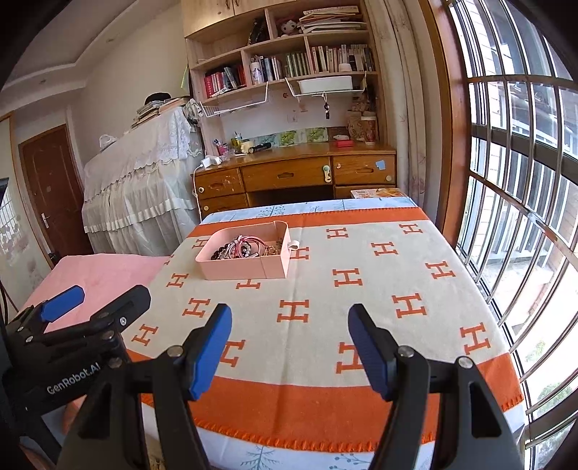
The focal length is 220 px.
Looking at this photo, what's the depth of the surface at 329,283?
35.8cm

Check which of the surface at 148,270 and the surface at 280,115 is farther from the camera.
The surface at 280,115

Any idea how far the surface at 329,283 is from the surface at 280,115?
148.2cm

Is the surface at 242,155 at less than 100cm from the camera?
Nope

